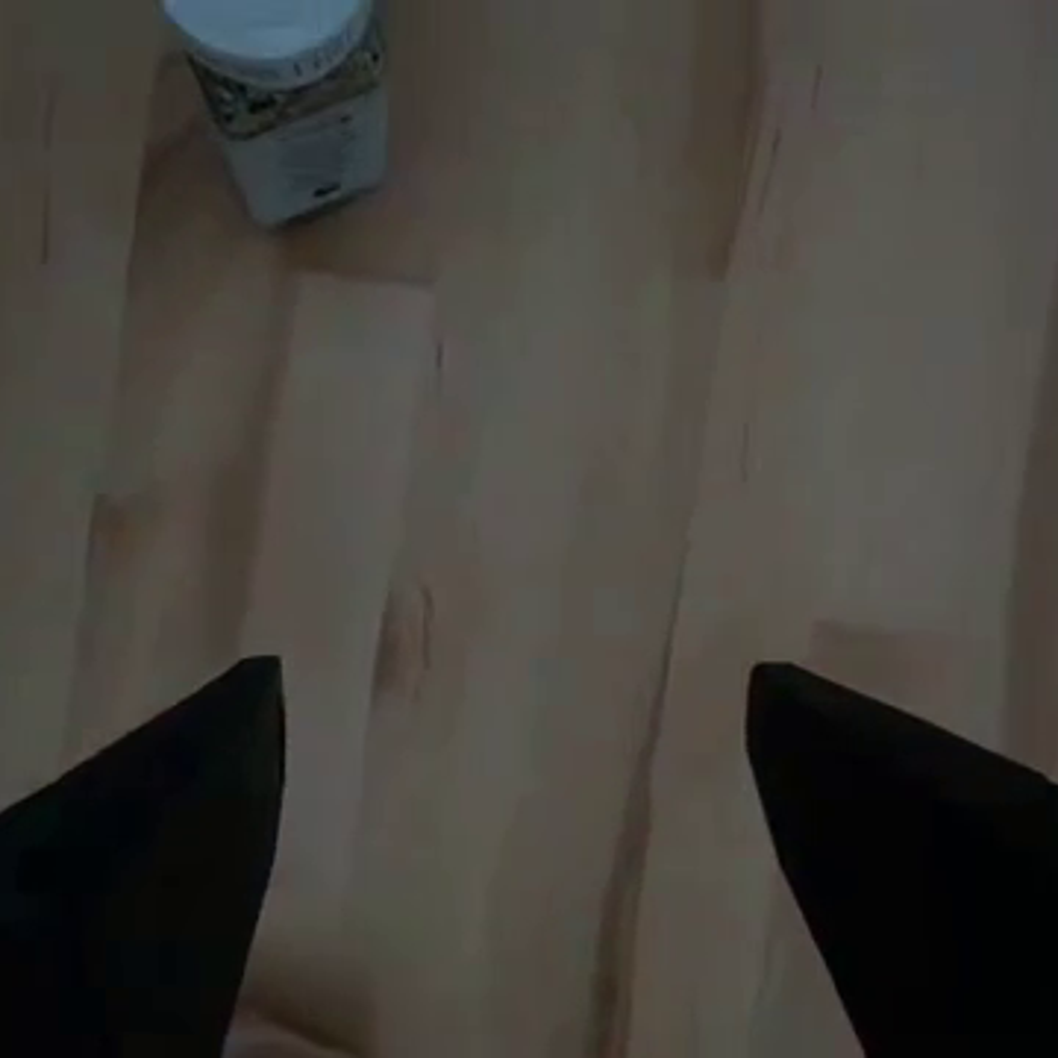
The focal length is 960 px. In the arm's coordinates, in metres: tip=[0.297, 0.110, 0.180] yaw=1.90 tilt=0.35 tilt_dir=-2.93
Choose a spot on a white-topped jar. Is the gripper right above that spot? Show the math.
White-topped jar: at (280, 54)
Where the gripper would land: (449, 589)
Gap right in the picture ≈ -0.039 m
Gap up in the picture ≈ 0.112 m
Picture right, in the arm's axes = (cos(yaw), sin(yaw)) = (cos(1.90), sin(1.90)) = (-0.323, 0.946)
Picture up, in the arm's axes = (-sin(yaw), cos(yaw)) = (-0.946, -0.323)
Move = gap right × picture right + gap up × picture up = -0.039 × (-0.323, 0.946) + 0.112 × (-0.946, -0.323) = (-0.093, -0.073) m
New position = tip + move = (0.297, 0.110) + (-0.093, -0.073) = (0.204, 0.037) m
Length of the move = √((-0.093)² + (-0.073)²) = 0.118 m
Lined up (within 0.02 m)? 0.118 ≥ 0.02, so no
